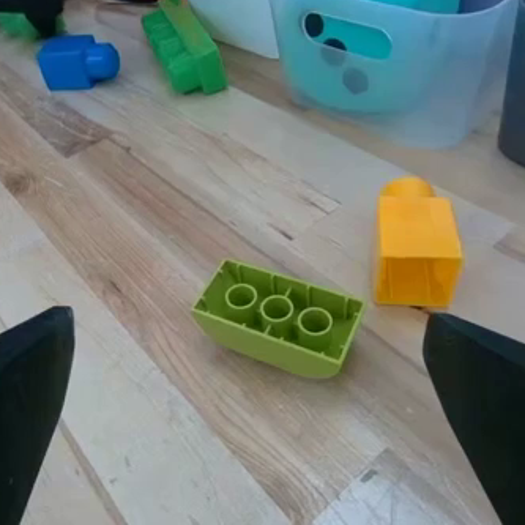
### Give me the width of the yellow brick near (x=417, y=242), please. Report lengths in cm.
3.3 centimetres

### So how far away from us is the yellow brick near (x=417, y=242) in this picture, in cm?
20.9 centimetres

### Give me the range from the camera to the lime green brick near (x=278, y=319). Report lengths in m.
0.202 metres

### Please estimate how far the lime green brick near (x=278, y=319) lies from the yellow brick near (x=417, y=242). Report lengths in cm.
6.6 centimetres

